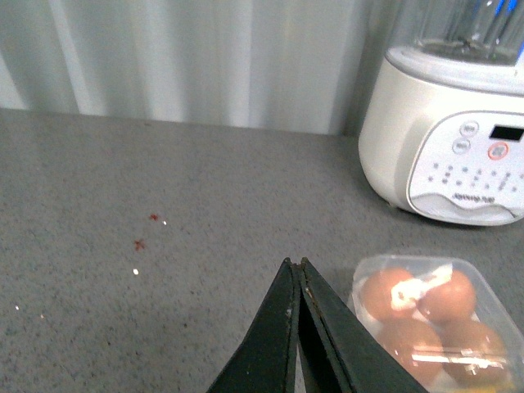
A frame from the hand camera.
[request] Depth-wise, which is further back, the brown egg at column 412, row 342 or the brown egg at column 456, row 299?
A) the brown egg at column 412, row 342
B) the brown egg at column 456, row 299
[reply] B
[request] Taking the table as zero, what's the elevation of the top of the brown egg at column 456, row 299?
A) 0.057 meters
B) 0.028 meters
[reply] A
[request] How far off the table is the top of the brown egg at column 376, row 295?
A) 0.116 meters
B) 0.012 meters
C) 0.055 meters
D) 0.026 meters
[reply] C
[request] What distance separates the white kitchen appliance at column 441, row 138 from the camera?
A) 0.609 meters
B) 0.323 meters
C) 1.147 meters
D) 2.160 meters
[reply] B
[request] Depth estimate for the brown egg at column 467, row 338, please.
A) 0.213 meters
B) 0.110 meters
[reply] A
